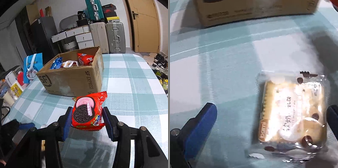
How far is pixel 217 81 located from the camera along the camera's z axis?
0.181 metres

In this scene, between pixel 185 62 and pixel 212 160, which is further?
pixel 185 62

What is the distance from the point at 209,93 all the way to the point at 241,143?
3.09 inches

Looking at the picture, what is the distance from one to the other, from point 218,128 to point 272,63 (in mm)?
118

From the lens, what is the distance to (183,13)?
0.278 metres

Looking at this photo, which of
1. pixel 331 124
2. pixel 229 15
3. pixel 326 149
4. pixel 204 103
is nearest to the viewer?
pixel 331 124

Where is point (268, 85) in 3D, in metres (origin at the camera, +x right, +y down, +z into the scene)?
(0.015, 0.002, 0.138)

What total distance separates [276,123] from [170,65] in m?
0.199

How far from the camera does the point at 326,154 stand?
12.4cm

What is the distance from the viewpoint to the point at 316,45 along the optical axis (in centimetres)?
20.6

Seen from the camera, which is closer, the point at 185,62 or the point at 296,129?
the point at 296,129

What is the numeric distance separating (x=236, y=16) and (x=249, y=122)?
0.190 m

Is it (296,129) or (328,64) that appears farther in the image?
(328,64)

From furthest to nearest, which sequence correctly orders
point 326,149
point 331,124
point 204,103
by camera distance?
point 204,103, point 326,149, point 331,124

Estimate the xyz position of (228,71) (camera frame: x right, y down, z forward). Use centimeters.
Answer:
(-3.8, -1.8, 18.9)

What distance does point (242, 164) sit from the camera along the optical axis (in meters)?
0.130

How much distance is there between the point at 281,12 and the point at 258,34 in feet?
0.249

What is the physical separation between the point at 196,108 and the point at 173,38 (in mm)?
171

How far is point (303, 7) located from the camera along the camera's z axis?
233mm

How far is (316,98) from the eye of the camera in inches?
5.05

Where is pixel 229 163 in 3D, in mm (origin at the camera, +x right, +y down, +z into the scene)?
(-31, 92, 130)

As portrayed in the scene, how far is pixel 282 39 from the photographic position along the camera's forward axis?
8.46 inches

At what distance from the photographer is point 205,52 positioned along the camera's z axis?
8.17 inches
